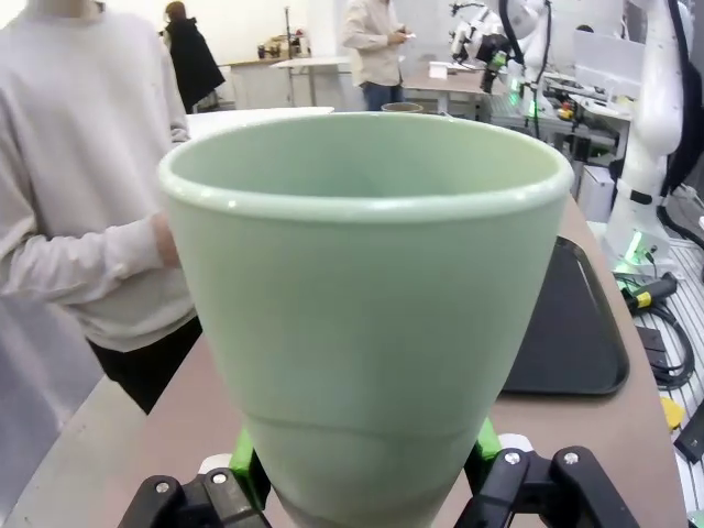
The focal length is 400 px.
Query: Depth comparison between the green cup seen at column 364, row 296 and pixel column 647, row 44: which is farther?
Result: Pixel column 647, row 44 is the more distant one.
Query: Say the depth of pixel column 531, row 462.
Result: Roughly 8.8 cm.
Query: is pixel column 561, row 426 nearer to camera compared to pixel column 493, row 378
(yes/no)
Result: No.
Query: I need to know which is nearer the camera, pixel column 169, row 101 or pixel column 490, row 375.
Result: Pixel column 490, row 375.
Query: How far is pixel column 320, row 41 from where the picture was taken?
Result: 356.5 cm, roughly.
